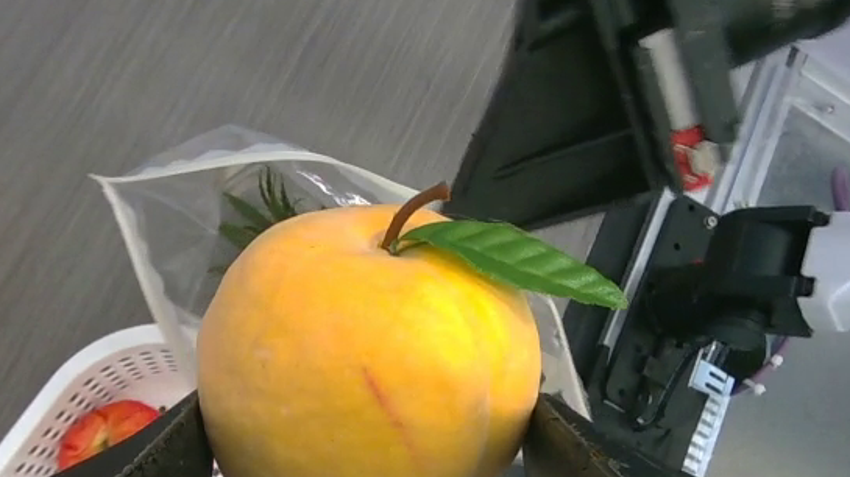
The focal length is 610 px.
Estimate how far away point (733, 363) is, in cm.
53.2
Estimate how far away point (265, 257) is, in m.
0.124
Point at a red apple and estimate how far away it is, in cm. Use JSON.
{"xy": [114, 423], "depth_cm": 35.2}
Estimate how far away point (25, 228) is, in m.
0.414
